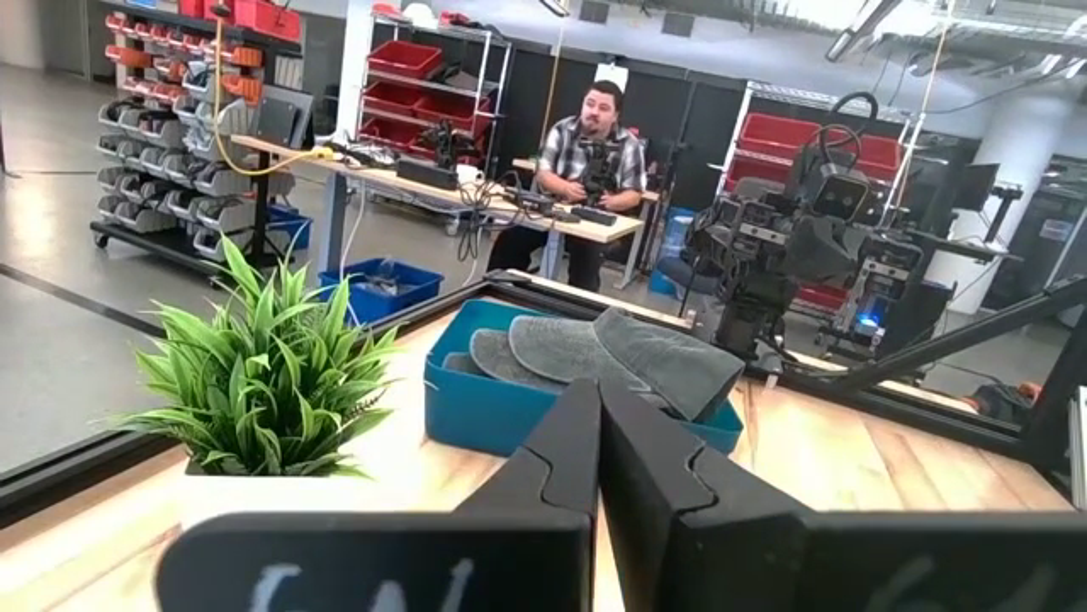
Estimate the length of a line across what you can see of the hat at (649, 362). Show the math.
Real size ≈ 19.6 cm
Edge pixels: (513, 322), (730, 387)
Size in the image = sqrt((730 - 513)^2 + (387 - 322)^2) = 227 px
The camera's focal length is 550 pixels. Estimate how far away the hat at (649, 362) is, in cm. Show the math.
Depth = focal length * real size / size in the image = 550 * 19.6 / 227 = 47.5 cm
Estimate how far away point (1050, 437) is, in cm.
65.6
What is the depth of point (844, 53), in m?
3.784
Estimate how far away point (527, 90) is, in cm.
382.8
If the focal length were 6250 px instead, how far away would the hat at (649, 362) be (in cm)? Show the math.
Depth = focal length * real size / size in the image = 6250 * 19.6 / 227 = 539.6 cm
